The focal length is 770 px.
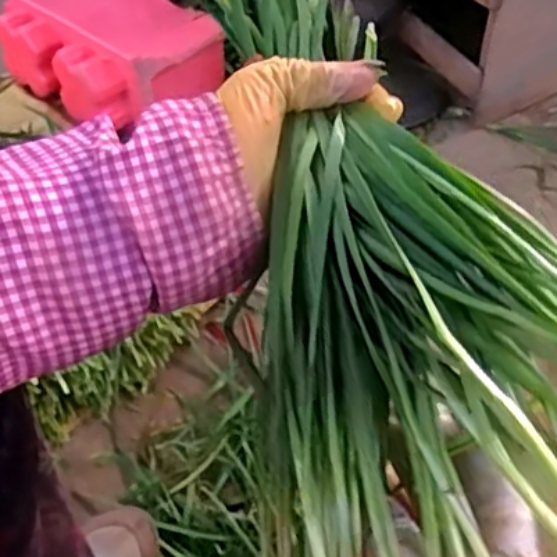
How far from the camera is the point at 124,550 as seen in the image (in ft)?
2.21

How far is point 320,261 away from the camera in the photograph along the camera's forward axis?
301 millimetres

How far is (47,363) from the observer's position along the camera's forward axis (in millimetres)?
324

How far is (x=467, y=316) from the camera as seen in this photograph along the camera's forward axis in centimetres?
26.8

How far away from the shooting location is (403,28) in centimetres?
104.8

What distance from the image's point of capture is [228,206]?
0.31 meters

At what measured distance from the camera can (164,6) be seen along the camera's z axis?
1096 millimetres

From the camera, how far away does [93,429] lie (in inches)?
30.93

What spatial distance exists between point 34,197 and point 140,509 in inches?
19.06

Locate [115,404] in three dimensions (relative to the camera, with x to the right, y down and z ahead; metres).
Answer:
(-0.169, 0.127, 0.801)

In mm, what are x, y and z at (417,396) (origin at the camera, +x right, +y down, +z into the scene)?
(48, 41, 288)

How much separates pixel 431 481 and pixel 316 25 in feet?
0.70

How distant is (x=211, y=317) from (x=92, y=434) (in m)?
0.18

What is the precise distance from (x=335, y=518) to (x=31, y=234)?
0.15m

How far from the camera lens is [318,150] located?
32.3cm

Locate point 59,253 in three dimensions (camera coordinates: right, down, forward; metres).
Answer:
(-0.086, -0.010, 0.295)
